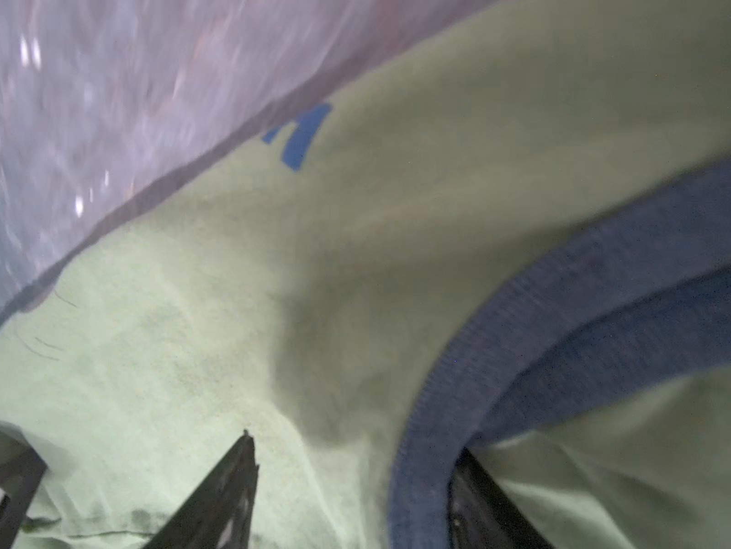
the spot at x=144, y=422 behind the spot at x=410, y=25 (depth): 7 cm
est. distance the spot at x=58, y=409 to the spot at x=86, y=382: 4 cm
est. distance the spot at x=410, y=25 to the spot at x=55, y=168: 15 cm
depth reading for the spot at x=12, y=387: 18 cm
